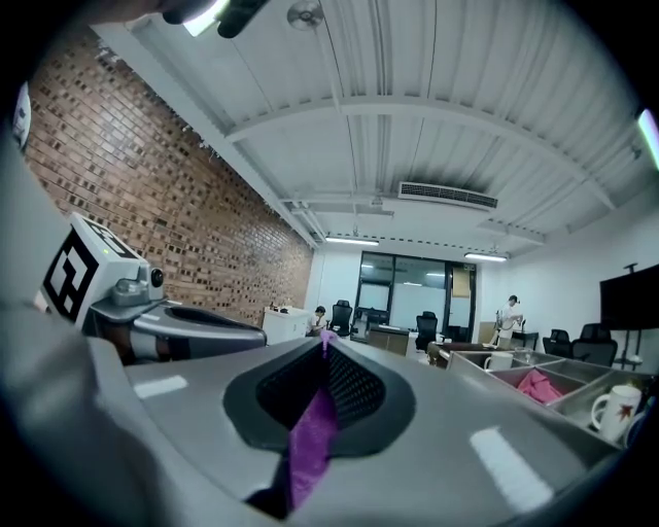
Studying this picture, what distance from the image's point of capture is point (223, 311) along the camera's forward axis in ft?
5.703

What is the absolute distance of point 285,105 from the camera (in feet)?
4.514

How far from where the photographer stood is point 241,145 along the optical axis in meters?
1.908

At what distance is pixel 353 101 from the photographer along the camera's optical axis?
1198mm

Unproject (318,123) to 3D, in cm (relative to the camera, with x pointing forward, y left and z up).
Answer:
(154.4, 15.0, 136.1)

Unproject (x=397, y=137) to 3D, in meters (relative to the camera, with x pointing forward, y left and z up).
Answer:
(1.590, -0.804, 1.246)

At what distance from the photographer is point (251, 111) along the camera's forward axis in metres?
1.435

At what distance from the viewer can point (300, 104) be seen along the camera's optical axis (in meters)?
1.360

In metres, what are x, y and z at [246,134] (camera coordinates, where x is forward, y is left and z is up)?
(1.584, 1.074, 1.339)

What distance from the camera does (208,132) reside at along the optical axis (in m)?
1.383

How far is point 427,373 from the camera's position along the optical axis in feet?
0.207

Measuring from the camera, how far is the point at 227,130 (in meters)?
1.620
